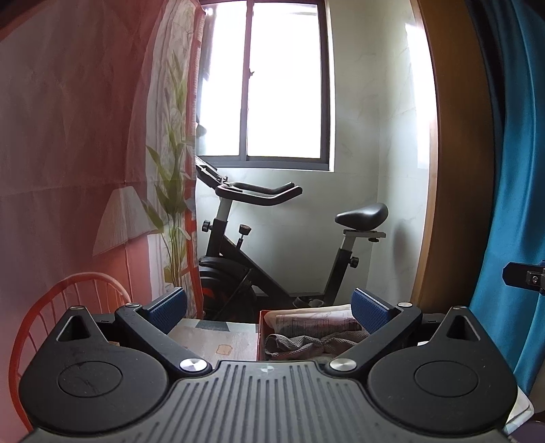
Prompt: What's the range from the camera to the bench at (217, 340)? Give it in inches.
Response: Roughly 26.2 in

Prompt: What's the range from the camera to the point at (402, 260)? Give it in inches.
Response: Roughly 39.6 in

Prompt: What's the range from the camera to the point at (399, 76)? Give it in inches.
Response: Roughly 37.5 in

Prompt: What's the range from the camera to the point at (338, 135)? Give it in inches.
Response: Roughly 50.5 in

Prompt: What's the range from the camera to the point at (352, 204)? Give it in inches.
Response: Roughly 53.1 in

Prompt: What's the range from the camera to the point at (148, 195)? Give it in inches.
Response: Roughly 23.0 in

